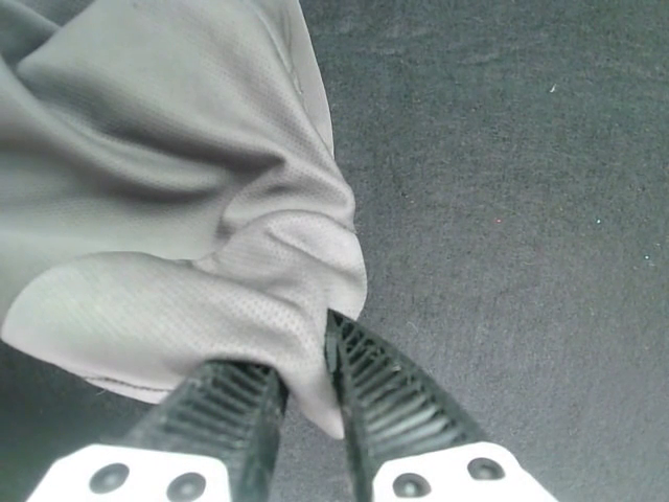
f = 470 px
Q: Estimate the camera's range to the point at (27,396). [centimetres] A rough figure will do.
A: 21 centimetres
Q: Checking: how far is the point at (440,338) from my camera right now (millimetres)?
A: 225 millimetres
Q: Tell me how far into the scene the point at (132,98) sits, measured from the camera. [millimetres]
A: 158 millimetres
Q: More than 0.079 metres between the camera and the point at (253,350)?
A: Yes
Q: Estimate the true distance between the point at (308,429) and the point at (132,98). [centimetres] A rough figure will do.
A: 16 centimetres
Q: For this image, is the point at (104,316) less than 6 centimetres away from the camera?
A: No
